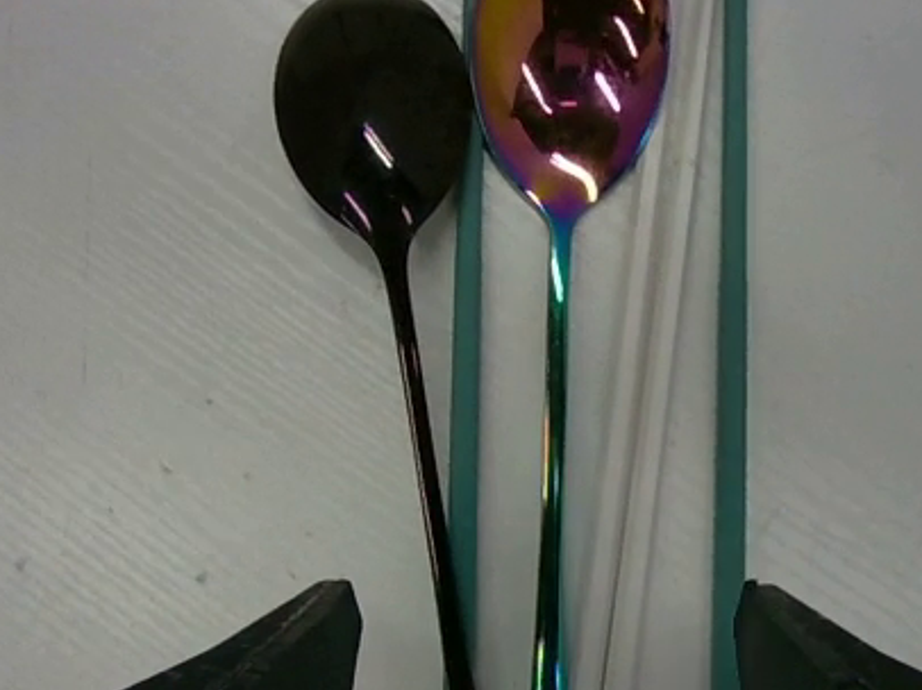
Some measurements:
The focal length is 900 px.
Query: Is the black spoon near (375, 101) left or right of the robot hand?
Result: left
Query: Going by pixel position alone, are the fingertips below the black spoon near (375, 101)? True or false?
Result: true
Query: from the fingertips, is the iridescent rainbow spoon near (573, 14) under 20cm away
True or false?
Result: true
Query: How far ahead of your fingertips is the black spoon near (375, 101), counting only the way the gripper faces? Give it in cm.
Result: 8.5cm
